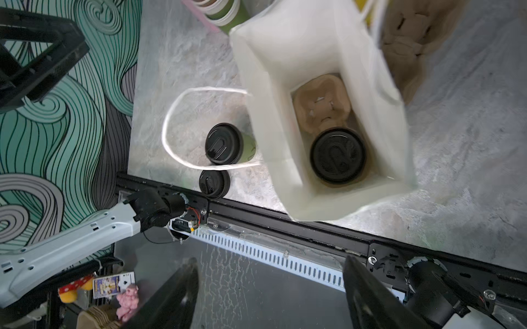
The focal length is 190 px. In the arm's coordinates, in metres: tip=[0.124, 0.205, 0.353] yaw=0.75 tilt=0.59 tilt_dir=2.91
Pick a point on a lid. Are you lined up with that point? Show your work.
Lid: pixel (337, 156)
Where the gripper would land: (322, 189)
Offset right in the picture ≈ 0.032 m
Offset up in the picture ≈ 0.064 m
Picture right, in the arm's axes = (cos(yaw), sin(yaw)) = (cos(0.75), sin(0.75)) = (0.732, 0.682)
Picture up, in the arm's axes = (-sin(yaw), cos(yaw)) = (-0.682, 0.732)
Move = offset right · picture right + offset up · picture up = 0.032 · (0.732, 0.682) + 0.064 · (-0.682, 0.732) = (-0.020, 0.069) m
New position = tip + move = (0.124, 0.205) + (-0.020, 0.069) = (0.104, 0.274) m
Distance to move = √((-0.020)² + 0.069²) = 0.072 m
Lined up (within 0.02 m)? 0.072 ≥ 0.02, so no
